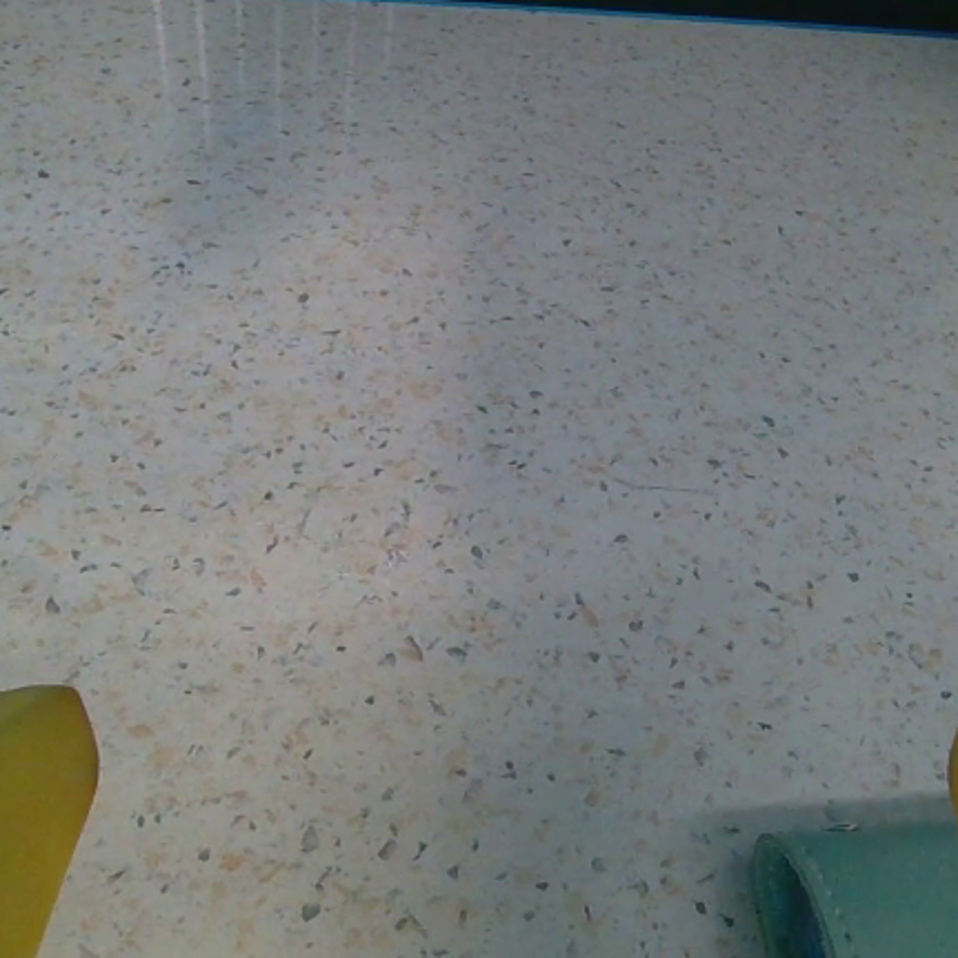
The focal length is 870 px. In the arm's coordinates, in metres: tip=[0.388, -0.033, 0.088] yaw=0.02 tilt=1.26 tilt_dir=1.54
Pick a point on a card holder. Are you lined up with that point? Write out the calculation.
Card holder: pixel (859, 892)
Where the gripper would land, going straight down: (438, 934)
Gap right in the image ≈ 0.068 m
Gap up in the image ≈ 0.005 m
Image right, in the arm's axes = (cos(yaw), sin(yaw)) = (cos(0.02), sin(0.02)) = (1.000, 0.020)
Image up, in the arm's axes = (-sin(yaw), cos(yaw)) = (-0.020, 1.000)
Move = gap right * image right + gap up * image up = 0.068 * (1.000, 0.020) + 0.005 * (-0.020, 1.000) = (0.068, 0.006) m
Target = tip + move = (0.388, -0.033) + (0.068, 0.006) = (0.456, -0.027) m
Distance to move = sqrt(0.068^2 + 0.006^2) = 0.068 m
Lined up (within 0.02 m)? 0.068 >= 0.02, so no
